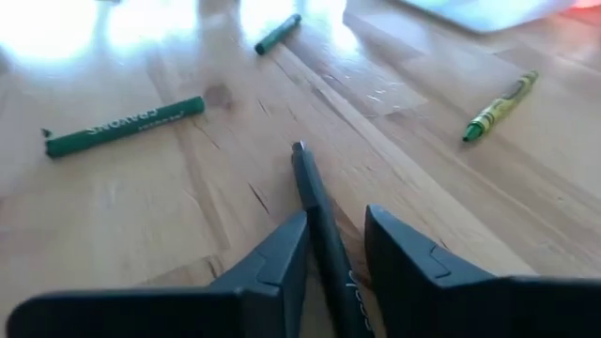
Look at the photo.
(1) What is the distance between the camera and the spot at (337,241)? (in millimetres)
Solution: I'd estimate 94 millimetres.
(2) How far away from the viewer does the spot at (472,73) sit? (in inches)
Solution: Somewhere near 7.6 inches.
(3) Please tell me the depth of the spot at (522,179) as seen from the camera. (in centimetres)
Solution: Around 12.8 centimetres.
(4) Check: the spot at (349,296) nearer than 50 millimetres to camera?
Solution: no
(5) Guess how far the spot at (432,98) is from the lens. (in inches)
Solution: That's 6.5 inches.
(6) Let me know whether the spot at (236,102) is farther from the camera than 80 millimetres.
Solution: yes
